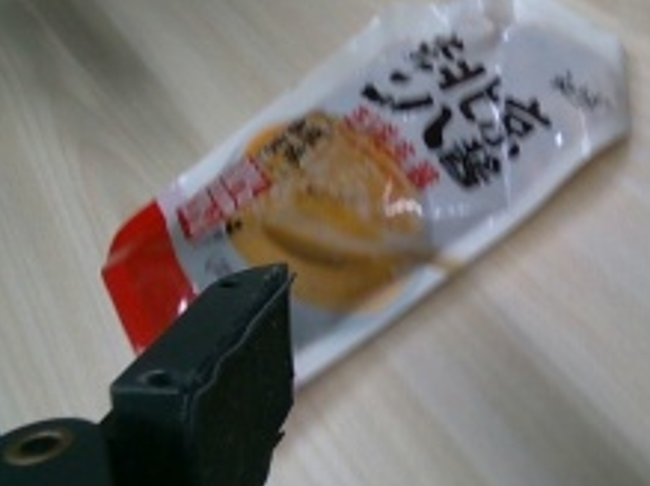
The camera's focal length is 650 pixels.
Query: What's the distance from my viewpoint to pixel (372,300)?
Result: Around 0.172 m.
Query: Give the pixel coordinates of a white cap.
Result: This photo doesn't show any white cap.
Query: Give a pixel on the pouch, and its distance along the optical axis in m.
Result: (384,176), 0.178 m
